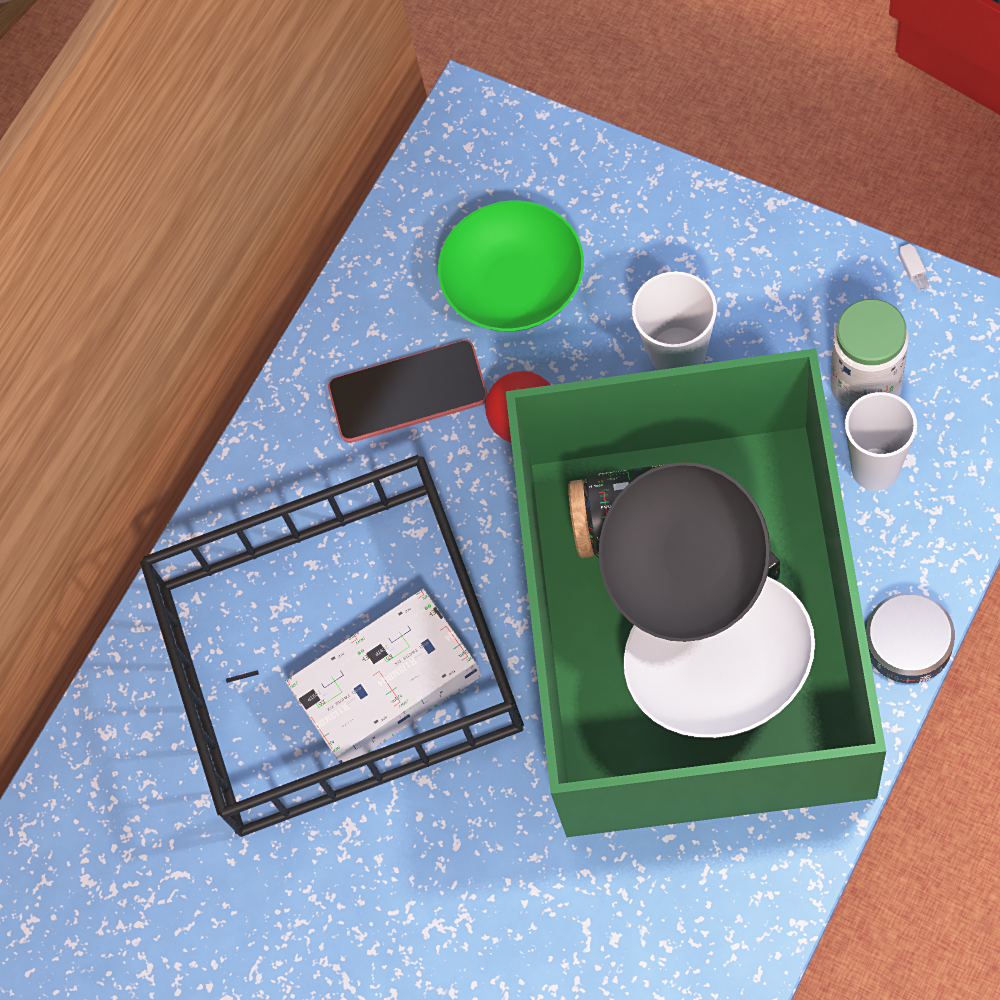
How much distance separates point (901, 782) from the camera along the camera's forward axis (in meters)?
2.969

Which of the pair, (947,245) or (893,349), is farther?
(947,245)

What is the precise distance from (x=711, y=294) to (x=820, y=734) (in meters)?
0.453

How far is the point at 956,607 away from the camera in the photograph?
7.022 ft

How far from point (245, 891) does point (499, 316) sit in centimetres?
65.7

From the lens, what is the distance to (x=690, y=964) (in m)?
2.040

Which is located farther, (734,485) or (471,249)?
(471,249)

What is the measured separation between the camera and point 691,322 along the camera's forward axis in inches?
89.30

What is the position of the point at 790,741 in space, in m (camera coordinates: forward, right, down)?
(2.106, 0.282, 0.234)

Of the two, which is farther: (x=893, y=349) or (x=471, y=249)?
(x=471, y=249)

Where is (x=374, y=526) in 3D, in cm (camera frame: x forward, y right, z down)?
(224.3, -13.0, 2.7)

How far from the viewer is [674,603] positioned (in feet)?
6.764

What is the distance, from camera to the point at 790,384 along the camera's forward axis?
2.126 m

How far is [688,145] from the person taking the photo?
3.379 m

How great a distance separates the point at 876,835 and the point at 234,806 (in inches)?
46.58

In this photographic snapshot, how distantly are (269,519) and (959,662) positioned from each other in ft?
4.059

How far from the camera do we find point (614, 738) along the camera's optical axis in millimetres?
2127
